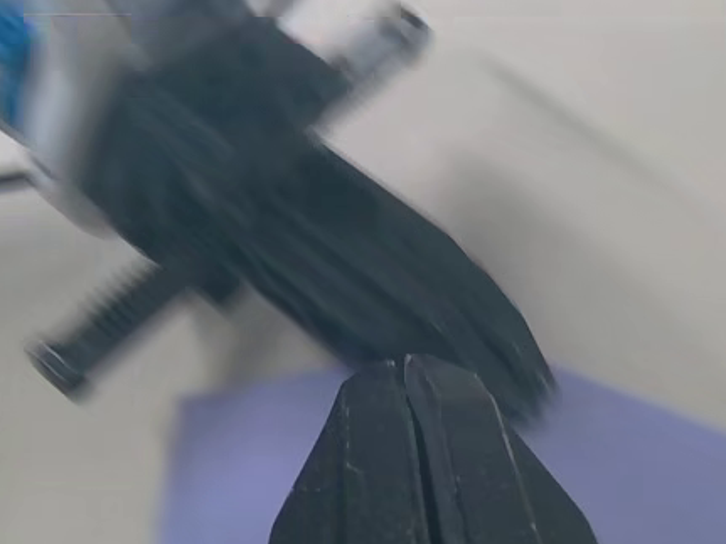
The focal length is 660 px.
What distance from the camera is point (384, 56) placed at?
151 millimetres

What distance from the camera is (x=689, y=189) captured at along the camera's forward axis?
6.35 inches

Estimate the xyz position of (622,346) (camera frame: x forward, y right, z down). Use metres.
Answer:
(0.134, 0.053, 0.015)

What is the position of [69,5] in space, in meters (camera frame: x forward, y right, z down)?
(0.116, -0.051, -0.047)

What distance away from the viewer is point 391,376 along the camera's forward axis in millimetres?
81

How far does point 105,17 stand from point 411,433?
0.09 metres

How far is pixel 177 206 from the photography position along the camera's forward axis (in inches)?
5.08

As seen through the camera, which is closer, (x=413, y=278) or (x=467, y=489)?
(x=467, y=489)

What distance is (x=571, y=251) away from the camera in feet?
0.51

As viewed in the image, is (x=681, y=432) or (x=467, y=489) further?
(x=681, y=432)

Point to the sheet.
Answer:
(684, 482)

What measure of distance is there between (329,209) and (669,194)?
0.09m

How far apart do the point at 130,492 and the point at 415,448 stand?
0.306ft

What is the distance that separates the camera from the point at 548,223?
0.537 feet

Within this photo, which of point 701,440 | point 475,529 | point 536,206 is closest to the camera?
point 475,529

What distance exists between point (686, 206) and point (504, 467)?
0.12 metres

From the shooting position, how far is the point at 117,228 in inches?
5.39

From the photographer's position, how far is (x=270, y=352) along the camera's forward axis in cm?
15.5
